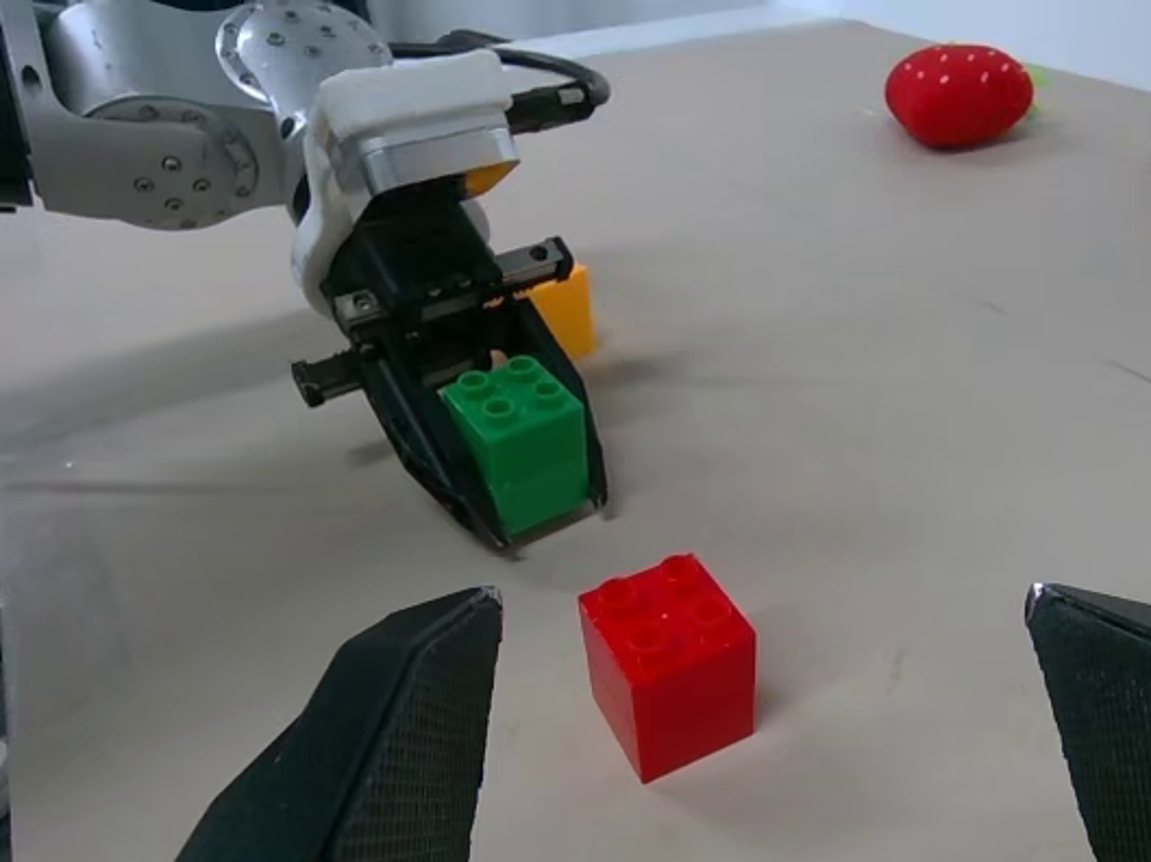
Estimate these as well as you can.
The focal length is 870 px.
Which is at a greater distance from the camera, the red cube near x=673, y=647 or the green cube near x=523, y=423? Reply in plain English.
Answer:
Out of the red cube near x=673, y=647 and the green cube near x=523, y=423, the one further from the camera is the green cube.
longest dimension the green cube near x=523, y=423
(in meters) Reply in plain English.
Answer:
Measured end to end, the green cube near x=523, y=423 is approximately 0.048 m.
need width of the green cube near x=523, y=423
(in meters) Reply in plain English.
Answer:
A gripper closing on the green cube near x=523, y=423 needs an opening of about 0.034 m.
In the actual world, the red cube near x=673, y=647 is how far from the green cube near x=523, y=423? (in meters) Reply in plain English.
Answer:
The 3D distance between the red cube near x=673, y=647 and the green cube near x=523, y=423 comes to 0.094 m.
